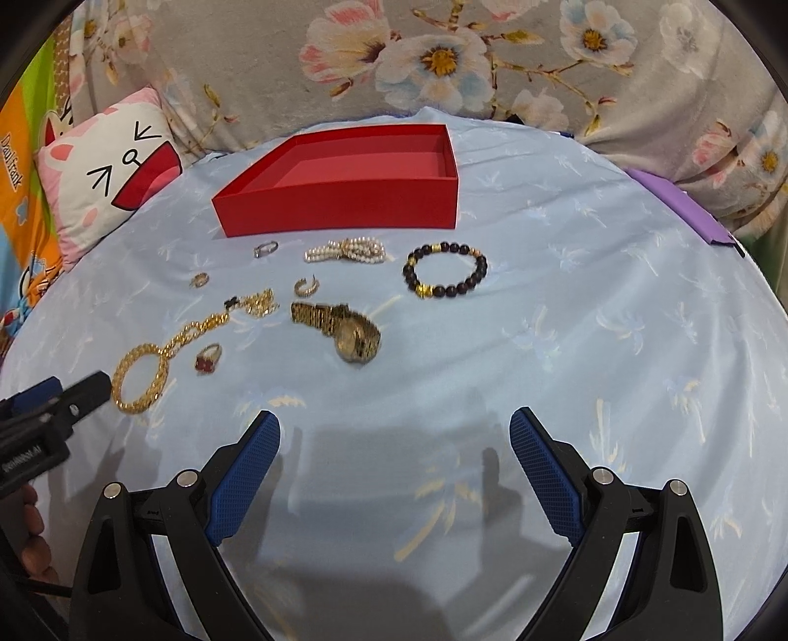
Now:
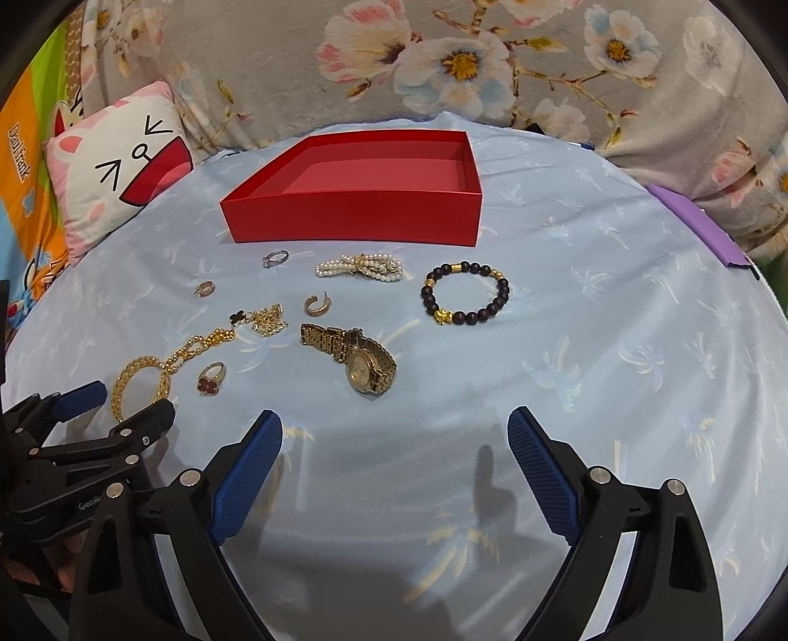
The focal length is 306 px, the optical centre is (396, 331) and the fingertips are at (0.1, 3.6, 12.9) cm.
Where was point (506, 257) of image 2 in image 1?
[485, 237]
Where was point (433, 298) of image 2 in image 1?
[415, 275]
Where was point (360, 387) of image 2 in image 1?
[347, 355]
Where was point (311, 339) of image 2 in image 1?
[301, 316]
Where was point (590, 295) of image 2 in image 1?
[567, 269]
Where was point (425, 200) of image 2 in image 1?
[405, 187]
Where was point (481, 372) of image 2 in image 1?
[462, 337]
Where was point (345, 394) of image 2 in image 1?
[334, 363]
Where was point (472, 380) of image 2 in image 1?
[454, 345]
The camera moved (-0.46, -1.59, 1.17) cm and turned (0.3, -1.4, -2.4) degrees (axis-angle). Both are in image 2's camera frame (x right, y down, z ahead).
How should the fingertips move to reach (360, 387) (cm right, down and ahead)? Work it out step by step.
Same point in image 1: (347, 355)
Lens distortion: small
Without the rotation = (347, 355) rotated by (-0.3, 1.4, 2.4) degrees = (354, 355)
Shift in y = 355 - 387 = -32 px
Pixels from centre = 355 - 331 = 24 px
Depth = (focal length × move down - pixels from centre × move ahead) / shift = (306 × (-1.59) - 24 × 1.17) / (-32) = (-486.54 - 28.08) / (-32) = -514.62 / (-32) = 16.1 cm
Right of the camera = (x - centre x) × depth / focal length = (360 - 396) × 16.1 / 306 = -1.9 cm
Down from the camera = (y - centre y) × depth / focal length = (387 - 331) × 16.1 / 306 = 2.9 cm
Offset = (right, down, depth) - fingertips = (-1.9, 2.9, 16.1) - (0.1, 3.6, 12.9) = (-2.0, -0.7, 3.2) cm
Between the fingers? no
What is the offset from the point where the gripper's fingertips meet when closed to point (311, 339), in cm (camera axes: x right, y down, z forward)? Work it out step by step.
Same point in image 1: (301, 316)
Lens distortion: small
Without the rotation = (301, 316) rotated by (-0.3, 1.4, 2.4) degrees = (310, 314)
Shift in y = 314 - 339 = -25 px
Pixels from centre = 314 - 331 = -17 px
Depth = (focal length × move down - pixels from centre × move ahead) / shift = (306 × (-1.59) - (-17) × 1.17) / (-25) = (-486.54 - (-19.89)) / (-25) = -466.65 / (-25) = 18.7 cm
Right of the camera = (x - centre x) × depth / focal length = (311 - 396) × 18.7 / 306 = -5.2 cm
Down from the camera = (y - centre y) × depth / focal length = (339 - 331) × 18.7 / 306 = 0.5 cm
Offset = (right, down, depth) - fingertips = (-5.2, 0.5, 18.7) - (0.1, 3.6, 12.9) = (-5.3, -3.1, 5.8) cm
Between the fingers? no
